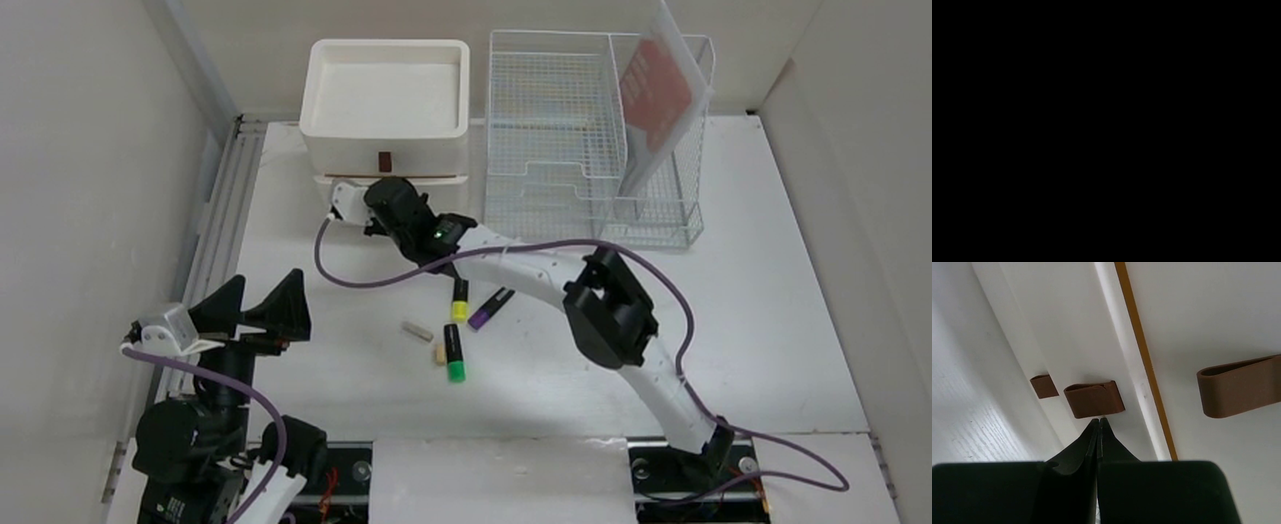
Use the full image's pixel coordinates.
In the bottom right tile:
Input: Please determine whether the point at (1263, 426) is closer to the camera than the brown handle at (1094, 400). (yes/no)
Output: yes
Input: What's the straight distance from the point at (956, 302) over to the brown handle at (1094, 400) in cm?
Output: 15.9
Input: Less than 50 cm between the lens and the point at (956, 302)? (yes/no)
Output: yes
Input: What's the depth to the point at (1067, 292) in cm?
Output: 11.7
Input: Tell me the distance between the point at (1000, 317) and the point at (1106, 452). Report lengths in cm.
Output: 17.9
